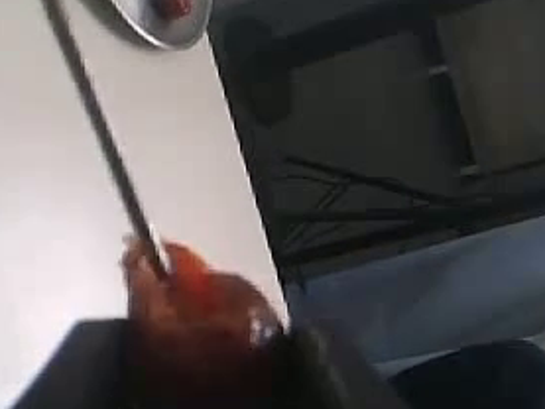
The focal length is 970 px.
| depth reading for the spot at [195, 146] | 771 millimetres |
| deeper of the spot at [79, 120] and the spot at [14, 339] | the spot at [79, 120] |
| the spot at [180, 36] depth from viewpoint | 775 millimetres |
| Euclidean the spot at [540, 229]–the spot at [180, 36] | 1622 millimetres |
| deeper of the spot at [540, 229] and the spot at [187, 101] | the spot at [540, 229] |
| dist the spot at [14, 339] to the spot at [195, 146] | 280 millimetres |
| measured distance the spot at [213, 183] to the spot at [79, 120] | 171 millimetres |
